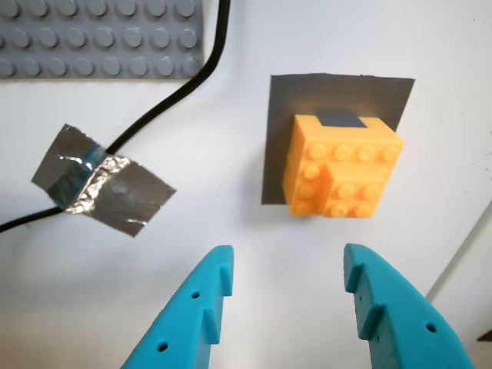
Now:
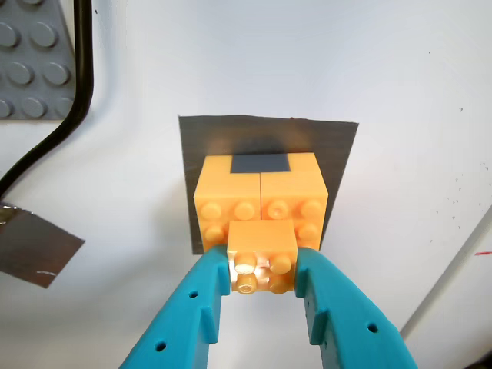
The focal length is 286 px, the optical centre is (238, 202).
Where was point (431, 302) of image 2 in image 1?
[461, 255]
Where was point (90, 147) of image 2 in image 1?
[197, 104]
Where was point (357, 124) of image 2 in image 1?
[413, 80]
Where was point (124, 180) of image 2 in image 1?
[217, 134]
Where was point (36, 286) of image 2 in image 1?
[125, 235]
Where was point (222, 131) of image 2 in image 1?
[303, 88]
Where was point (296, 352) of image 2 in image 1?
[336, 306]
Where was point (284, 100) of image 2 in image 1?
[357, 60]
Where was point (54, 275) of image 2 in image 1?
[143, 224]
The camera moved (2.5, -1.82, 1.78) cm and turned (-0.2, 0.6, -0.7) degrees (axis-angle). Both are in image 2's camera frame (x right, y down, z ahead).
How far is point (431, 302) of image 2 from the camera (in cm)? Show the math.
In image 1: (461, 255)
Lens distortion: small
Corrected for the turn = (461, 255) rotated by (0.2, -0.6, 0.7) degrees = (455, 256)
Parallax in y = 256 - 302 = -46 px
Pixels from centre = 256 - 202 = 54 px
Depth = (focal length · move down - pixels from centre · move ahead) / parallax = (286 · (-1.82) - 54 · 1.78) / (-46) = (-520.52 - 96.12) / (-46) = -616.64 / (-46) = 13.4 cm
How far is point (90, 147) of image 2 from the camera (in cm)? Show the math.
In image 1: (197, 104)
Lens distortion: small
Corrected for the turn = (197, 104) rotated by (0.2, -0.6, 0.7) degrees = (195, 102)
Parallax in x = 195 - 90 = 105 px
Pixels from centre = 195 - 238 = -43 px
Depth = (focal length · move right - pixels from centre · move ahead) / parallax = (286 · 2.5 - (-43) · 1.78) / 105 = (715 - (-76.54)) / 105 = 791.54 / 105 = 7.5 cm
